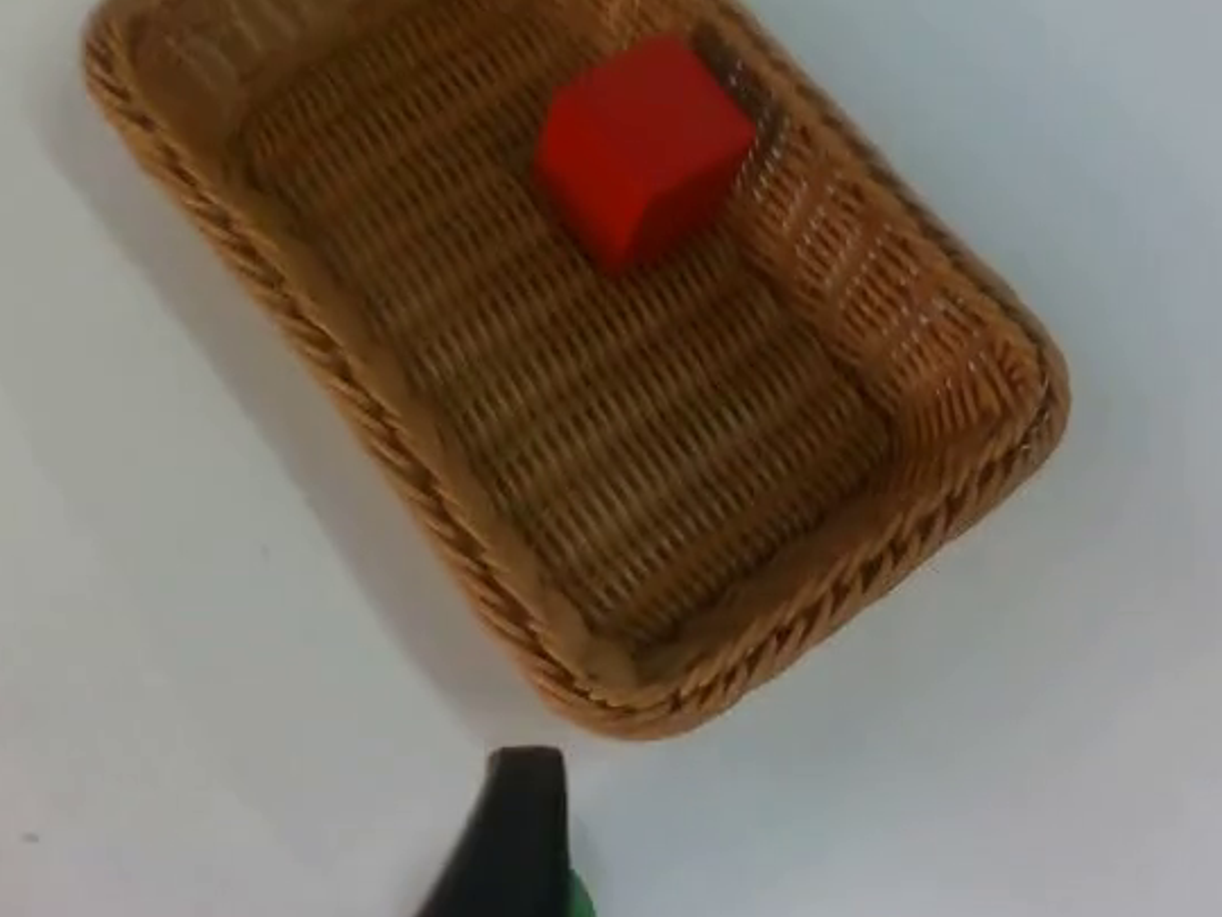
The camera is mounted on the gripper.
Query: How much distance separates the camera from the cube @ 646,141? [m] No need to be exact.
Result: 0.44
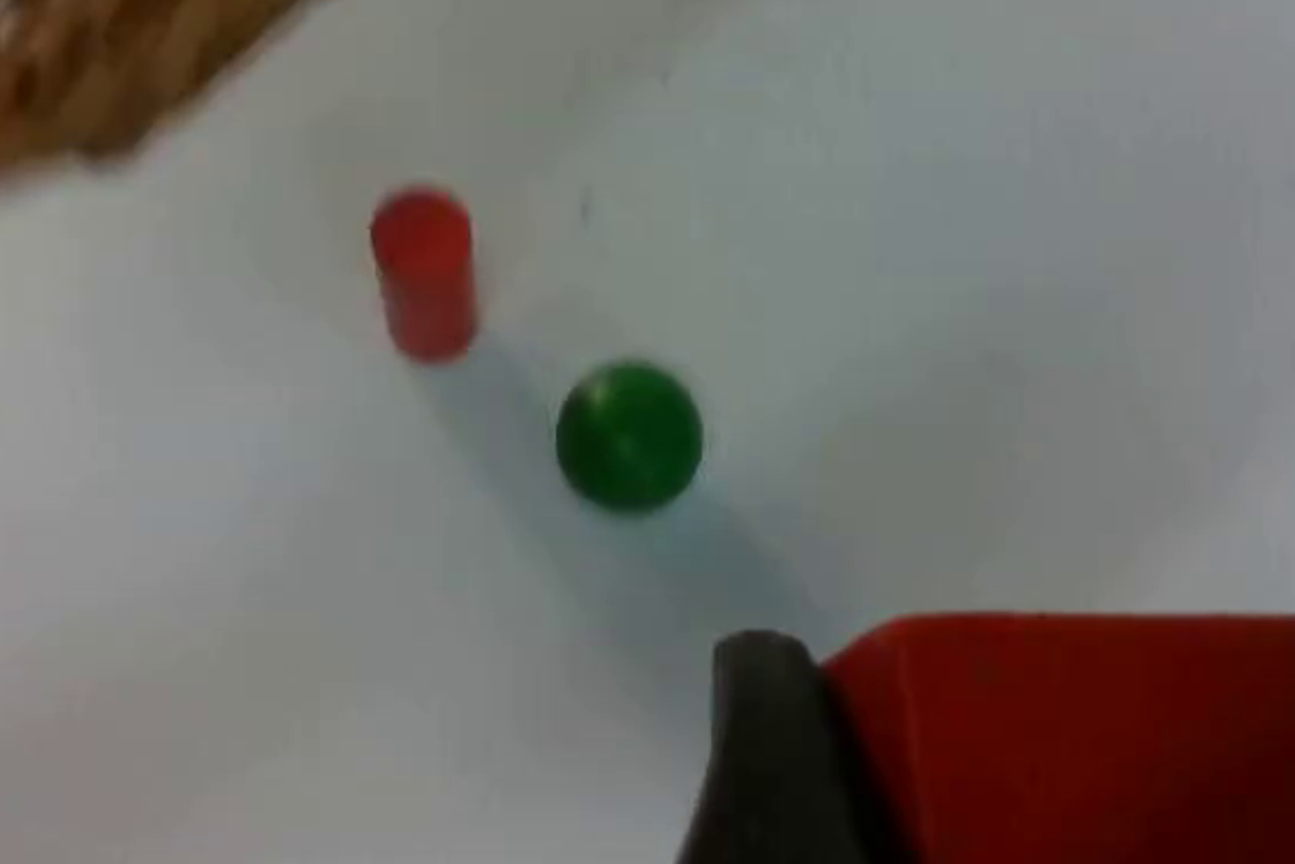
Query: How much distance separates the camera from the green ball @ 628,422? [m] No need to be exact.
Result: 0.40
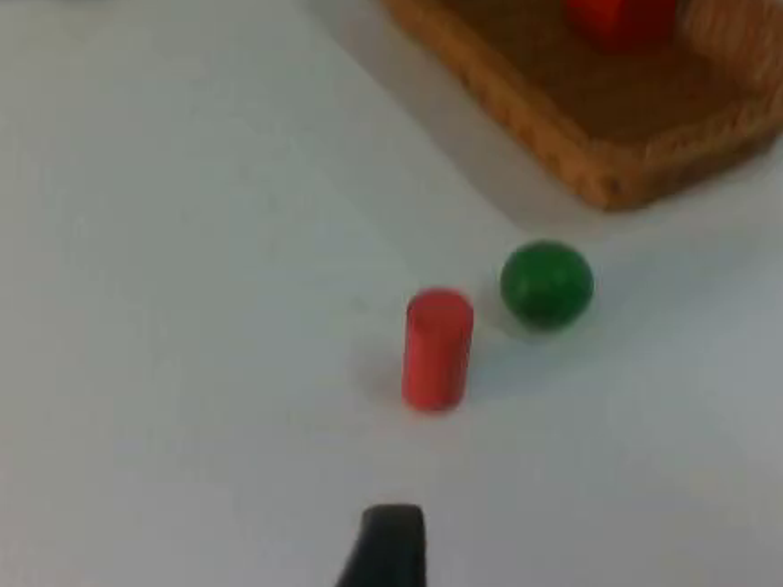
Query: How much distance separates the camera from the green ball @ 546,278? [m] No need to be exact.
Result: 0.52
